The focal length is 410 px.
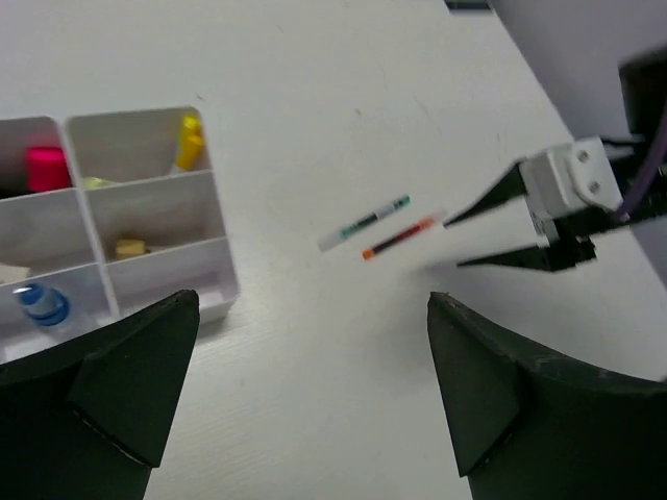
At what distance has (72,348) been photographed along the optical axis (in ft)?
0.30

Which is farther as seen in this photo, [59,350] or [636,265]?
[636,265]

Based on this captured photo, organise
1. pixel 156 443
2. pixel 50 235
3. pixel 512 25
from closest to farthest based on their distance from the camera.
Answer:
pixel 156 443 < pixel 50 235 < pixel 512 25

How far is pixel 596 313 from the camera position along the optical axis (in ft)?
1.83

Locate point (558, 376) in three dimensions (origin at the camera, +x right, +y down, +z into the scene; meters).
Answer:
(0.041, 0.022, 0.071)

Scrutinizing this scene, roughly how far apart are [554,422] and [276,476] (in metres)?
0.36

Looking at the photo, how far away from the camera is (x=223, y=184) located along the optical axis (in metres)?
0.45

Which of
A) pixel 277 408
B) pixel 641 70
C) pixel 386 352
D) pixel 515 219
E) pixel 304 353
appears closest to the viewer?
pixel 641 70

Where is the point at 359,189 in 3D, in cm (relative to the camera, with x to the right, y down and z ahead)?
(4.1, -8.0, 50.7)

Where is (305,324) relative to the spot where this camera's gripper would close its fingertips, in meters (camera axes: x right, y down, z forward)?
(-0.015, 0.056, 0.275)

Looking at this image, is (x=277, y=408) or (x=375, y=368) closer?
(x=277, y=408)

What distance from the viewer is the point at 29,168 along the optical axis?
29.8cm

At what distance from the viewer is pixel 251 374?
39.0cm

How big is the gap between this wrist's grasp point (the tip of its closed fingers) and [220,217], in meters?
0.21

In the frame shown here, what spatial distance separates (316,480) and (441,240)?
0.31 meters

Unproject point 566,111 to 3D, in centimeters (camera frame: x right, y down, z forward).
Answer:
(43.4, -25.6, 73.0)

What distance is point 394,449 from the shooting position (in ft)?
1.34

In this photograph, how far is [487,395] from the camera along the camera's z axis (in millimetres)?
92

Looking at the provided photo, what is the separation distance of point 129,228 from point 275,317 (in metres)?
0.16

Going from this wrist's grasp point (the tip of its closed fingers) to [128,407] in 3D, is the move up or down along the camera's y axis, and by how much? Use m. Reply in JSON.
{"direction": "down", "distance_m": 0.021}

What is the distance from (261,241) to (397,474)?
0.897 ft

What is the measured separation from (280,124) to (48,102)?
0.816ft

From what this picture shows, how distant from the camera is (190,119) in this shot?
1.057ft

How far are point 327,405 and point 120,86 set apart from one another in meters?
0.41

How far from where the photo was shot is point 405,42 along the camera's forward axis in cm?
63.8

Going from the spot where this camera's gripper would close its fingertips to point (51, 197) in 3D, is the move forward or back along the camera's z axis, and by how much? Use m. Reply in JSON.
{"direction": "forward", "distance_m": 0.136}

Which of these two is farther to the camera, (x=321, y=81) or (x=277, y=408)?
(x=321, y=81)
